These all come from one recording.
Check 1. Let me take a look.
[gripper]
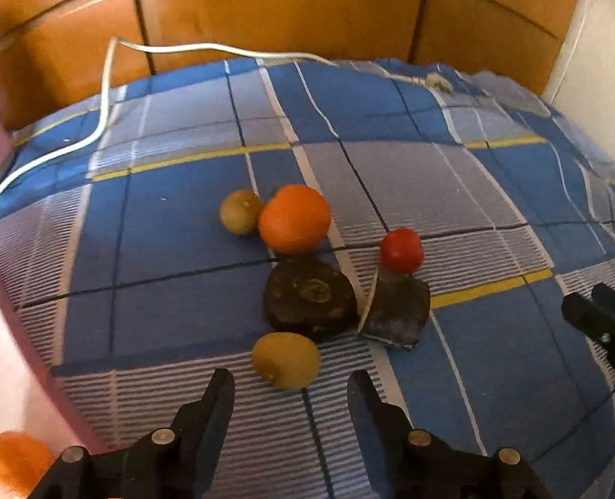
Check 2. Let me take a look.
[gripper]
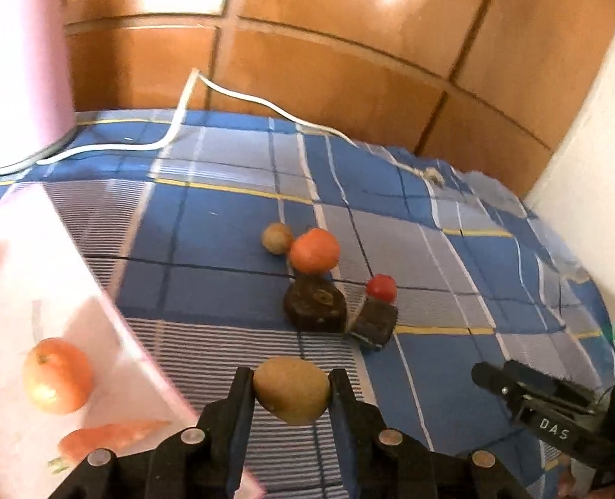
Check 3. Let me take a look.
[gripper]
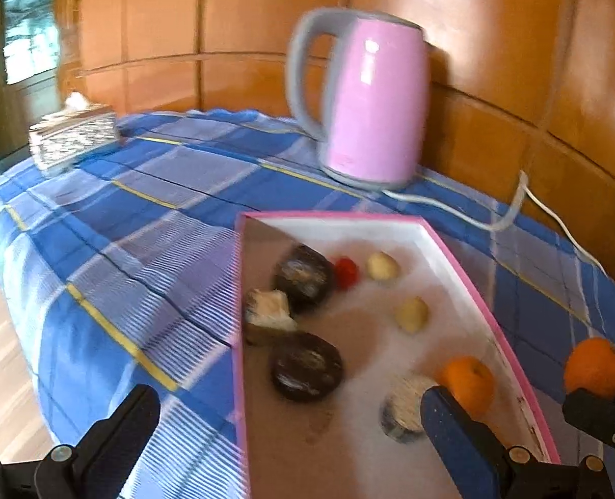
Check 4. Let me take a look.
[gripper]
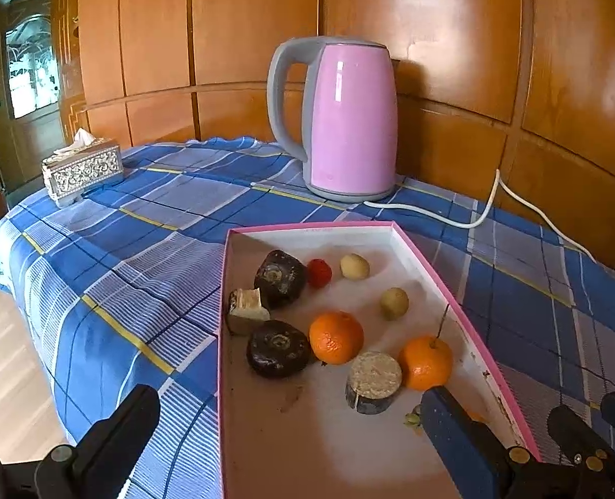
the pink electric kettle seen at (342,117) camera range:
40 centimetres
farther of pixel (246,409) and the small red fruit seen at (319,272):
the small red fruit seen at (319,272)
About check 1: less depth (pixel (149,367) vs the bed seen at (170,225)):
pixel (149,367)
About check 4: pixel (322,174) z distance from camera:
45 centimetres
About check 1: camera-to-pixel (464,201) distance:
23 centimetres
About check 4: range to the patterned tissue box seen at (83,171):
50 centimetres
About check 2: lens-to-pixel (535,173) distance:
63 centimetres
